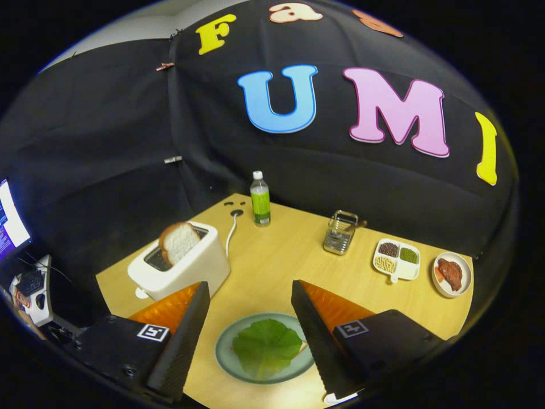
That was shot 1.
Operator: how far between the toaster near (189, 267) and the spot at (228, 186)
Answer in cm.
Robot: 69.9 cm
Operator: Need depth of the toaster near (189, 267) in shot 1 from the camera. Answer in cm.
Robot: 29.6 cm
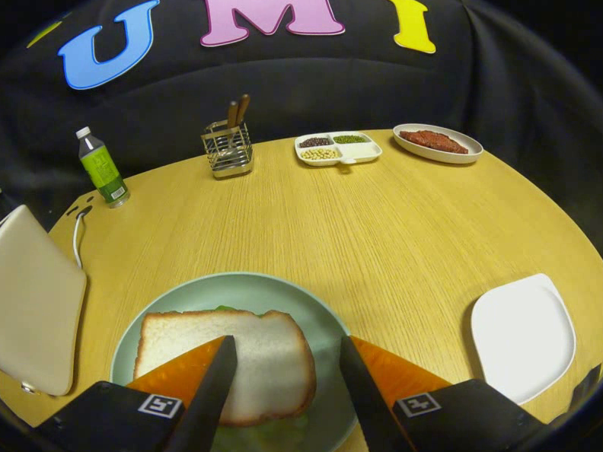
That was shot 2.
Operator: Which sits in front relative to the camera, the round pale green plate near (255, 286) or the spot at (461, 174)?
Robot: the round pale green plate near (255, 286)
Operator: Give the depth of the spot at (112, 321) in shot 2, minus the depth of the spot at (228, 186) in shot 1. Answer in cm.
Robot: -74.2 cm
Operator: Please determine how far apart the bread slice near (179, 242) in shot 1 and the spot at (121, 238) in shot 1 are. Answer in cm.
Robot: 74.5 cm
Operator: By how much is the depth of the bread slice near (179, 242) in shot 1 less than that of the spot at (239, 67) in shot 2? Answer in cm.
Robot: 14.7 cm
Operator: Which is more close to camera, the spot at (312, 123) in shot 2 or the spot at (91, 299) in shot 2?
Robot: the spot at (91, 299) in shot 2
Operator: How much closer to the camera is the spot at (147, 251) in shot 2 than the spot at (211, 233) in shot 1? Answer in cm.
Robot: 6.6 cm
